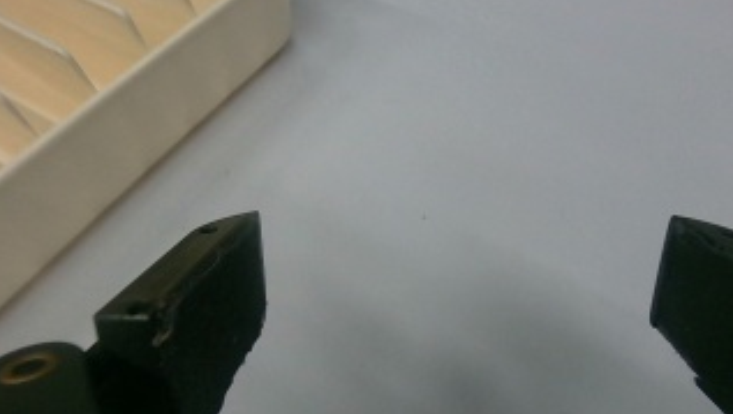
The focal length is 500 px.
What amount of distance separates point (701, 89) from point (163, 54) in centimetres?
24.8

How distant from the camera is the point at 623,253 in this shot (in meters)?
0.191

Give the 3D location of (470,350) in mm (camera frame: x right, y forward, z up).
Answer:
(37, 172, -50)

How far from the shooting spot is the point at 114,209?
0.695 feet

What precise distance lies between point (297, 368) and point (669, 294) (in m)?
0.122

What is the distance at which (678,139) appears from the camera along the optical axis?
0.731ft

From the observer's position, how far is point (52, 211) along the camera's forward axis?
0.589 ft

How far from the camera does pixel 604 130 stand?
22.7 cm

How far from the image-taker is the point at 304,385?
0.168 metres

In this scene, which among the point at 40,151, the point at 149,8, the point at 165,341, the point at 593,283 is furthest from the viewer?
the point at 149,8

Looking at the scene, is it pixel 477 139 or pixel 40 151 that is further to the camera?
pixel 477 139

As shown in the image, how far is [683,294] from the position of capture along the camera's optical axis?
82 mm

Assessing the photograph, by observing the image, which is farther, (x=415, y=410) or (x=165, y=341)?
(x=415, y=410)

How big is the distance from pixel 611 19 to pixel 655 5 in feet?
0.107

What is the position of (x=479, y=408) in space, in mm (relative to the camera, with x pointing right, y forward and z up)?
(37, 161, -66)

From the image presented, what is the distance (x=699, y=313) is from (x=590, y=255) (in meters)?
0.118

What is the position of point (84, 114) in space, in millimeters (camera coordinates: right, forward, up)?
(-90, 169, 29)

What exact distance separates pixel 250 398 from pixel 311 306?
0.037 meters

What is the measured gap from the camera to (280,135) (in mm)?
232

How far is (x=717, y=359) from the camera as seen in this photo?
7.4 centimetres

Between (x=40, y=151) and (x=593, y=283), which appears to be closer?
(x=40, y=151)

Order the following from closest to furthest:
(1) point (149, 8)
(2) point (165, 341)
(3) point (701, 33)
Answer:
(2) point (165, 341) → (1) point (149, 8) → (3) point (701, 33)

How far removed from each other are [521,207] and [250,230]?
0.143 meters
